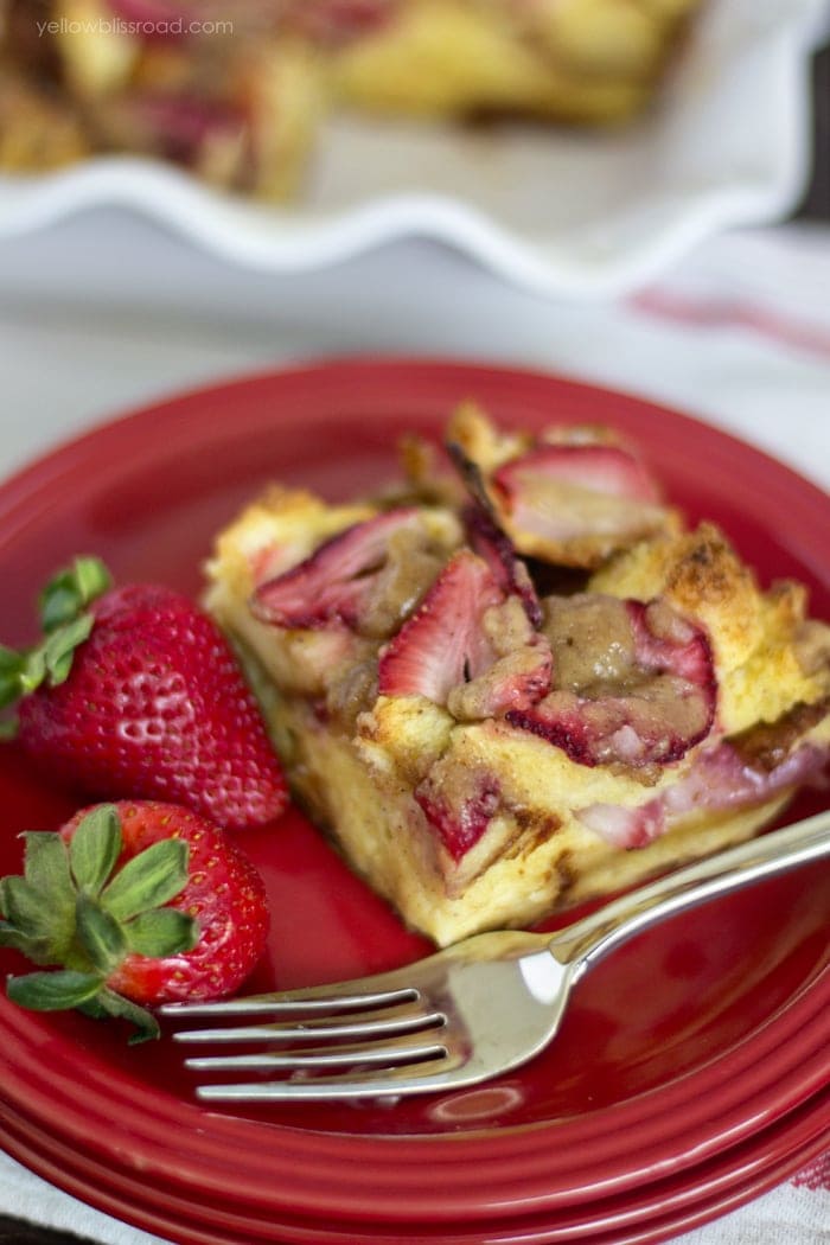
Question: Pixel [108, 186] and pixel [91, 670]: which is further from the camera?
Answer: pixel [108, 186]

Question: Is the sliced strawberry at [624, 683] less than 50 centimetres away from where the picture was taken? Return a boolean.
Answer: true

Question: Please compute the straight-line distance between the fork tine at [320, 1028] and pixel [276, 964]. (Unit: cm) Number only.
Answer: 2.0

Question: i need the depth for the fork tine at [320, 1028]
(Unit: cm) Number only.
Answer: 31.7

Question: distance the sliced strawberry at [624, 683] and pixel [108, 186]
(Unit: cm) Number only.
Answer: 18.1

